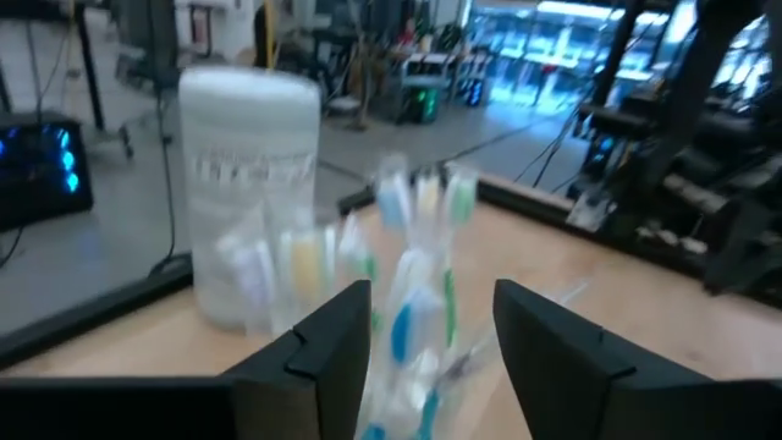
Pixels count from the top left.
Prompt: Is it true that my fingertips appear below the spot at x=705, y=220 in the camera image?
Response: Yes.

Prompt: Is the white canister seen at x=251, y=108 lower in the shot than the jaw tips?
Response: No.

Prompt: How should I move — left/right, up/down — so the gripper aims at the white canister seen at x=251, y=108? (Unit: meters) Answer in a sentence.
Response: Relative to where the gripper currently aims, the white canister seen at x=251, y=108 lies 0.111 m to the left and 0.037 m up.

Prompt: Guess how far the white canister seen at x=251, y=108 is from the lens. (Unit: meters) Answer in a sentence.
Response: By my estimate, the white canister seen at x=251, y=108 is 0.275 m from the camera.

